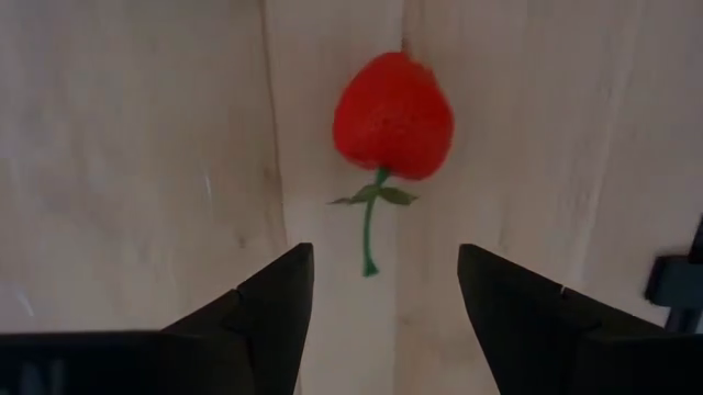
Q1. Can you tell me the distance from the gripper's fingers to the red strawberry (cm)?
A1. 4.5

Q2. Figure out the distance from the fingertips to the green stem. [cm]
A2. 3.2

